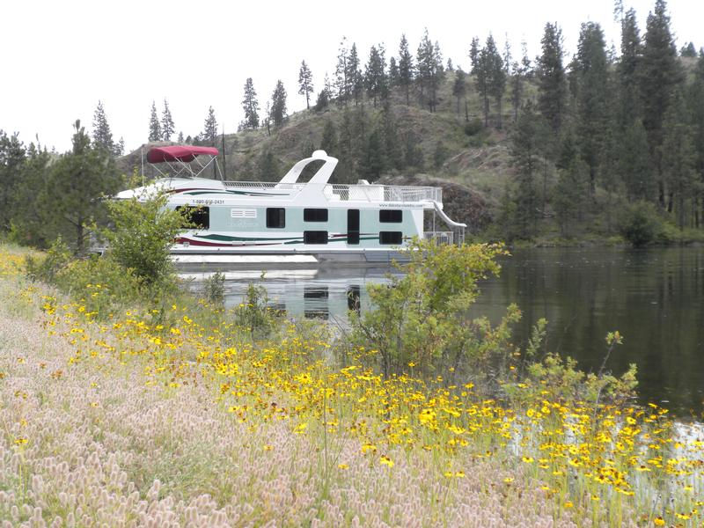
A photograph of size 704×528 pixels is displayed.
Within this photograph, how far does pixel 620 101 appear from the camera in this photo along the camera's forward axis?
72.9 m

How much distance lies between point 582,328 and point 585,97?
6499cm

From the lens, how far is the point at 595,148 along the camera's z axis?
67250 millimetres

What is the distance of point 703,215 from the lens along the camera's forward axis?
66625 mm

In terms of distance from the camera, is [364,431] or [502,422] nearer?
[364,431]

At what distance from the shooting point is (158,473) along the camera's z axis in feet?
10.0

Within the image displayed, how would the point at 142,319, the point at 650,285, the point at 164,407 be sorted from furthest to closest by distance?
the point at 650,285, the point at 142,319, the point at 164,407

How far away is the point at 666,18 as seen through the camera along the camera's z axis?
256 ft

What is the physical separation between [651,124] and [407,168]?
27.7 m

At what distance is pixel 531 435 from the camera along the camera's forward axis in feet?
18.9

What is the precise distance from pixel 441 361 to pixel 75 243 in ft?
62.5

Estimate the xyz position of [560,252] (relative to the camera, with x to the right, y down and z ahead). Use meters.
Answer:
(15.21, -0.87, 48.28)

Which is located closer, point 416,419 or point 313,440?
point 313,440

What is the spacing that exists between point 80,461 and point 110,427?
1.86ft

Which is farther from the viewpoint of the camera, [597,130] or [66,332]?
[597,130]

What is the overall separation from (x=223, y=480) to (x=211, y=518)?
0.56m

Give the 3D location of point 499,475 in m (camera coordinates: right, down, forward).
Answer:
(0.96, 1.37, 4.28)

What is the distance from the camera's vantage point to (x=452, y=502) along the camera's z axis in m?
3.51

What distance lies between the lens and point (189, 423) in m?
3.60

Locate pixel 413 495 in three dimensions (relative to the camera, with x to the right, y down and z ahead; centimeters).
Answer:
(31, 116, 333)

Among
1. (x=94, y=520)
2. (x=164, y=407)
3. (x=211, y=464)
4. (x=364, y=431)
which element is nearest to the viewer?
(x=94, y=520)

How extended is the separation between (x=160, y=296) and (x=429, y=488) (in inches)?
304

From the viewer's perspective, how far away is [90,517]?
236 centimetres
